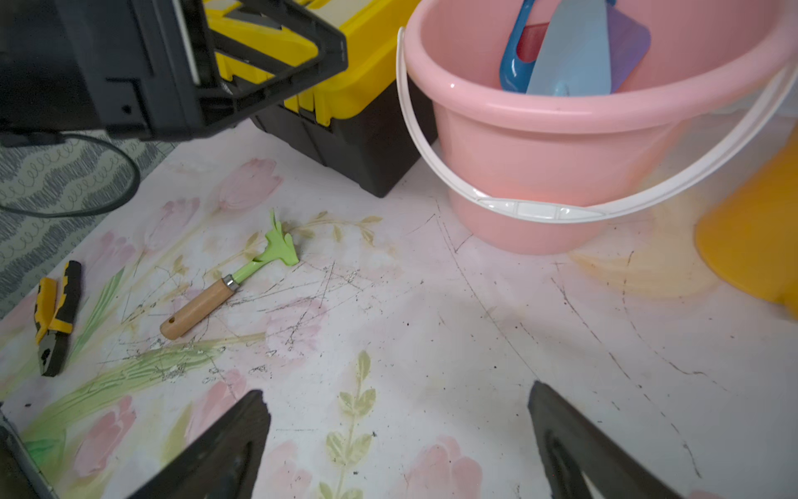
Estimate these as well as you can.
fingertip plane to the green rake at x=276, y=246	255 mm
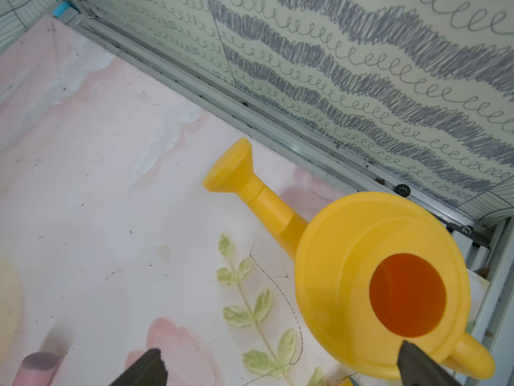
fingertip plane to the upright yellow watering can at x=369, y=278	51 mm
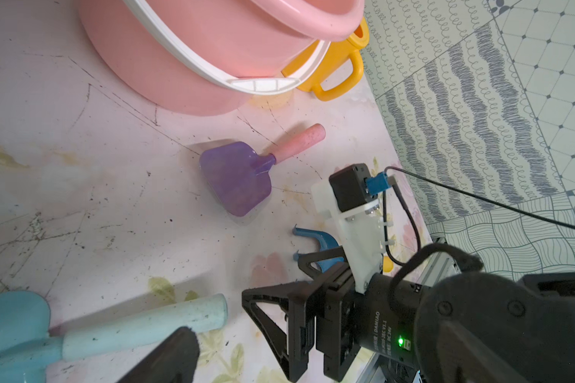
fingertip plane to the light-blue trowel at x=16, y=340	39 mm
